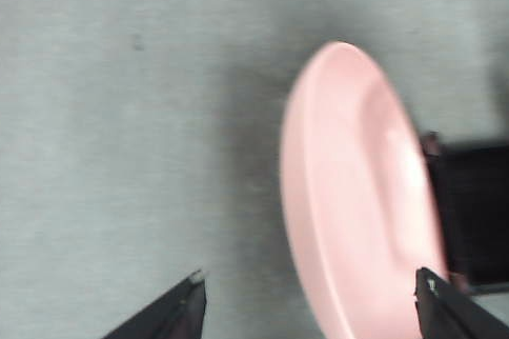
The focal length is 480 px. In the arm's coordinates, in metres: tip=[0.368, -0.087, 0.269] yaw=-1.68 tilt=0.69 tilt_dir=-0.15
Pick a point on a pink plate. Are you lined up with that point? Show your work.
Pink plate: at (350, 223)
Going straight down, the gripper lands at: (308, 306)
Error right in the image ~ 0.029 m
Error up in the image ~ 0.056 m
Image right, in the arm's axes = (cos(yaw), sin(yaw)) = (cos(-1.68), sin(-1.68)) = (-0.109, -0.994)
Image up, in the arm's axes = (-sin(yaw), cos(yaw)) = (0.994, -0.109)
Move = error right * image right + error up * image up = 0.029 * (-0.109, -0.994) + 0.056 * (0.994, -0.109) = (0.053, -0.035) m
Target = tip + move = (0.368, -0.087) + (0.053, -0.035) = (0.421, -0.122) m
Length of the move = sqrt(0.053**2 + (-0.035)**2) = 0.064 m
Lined up (within 0.02 m)? 0.064 >= 0.02, so no
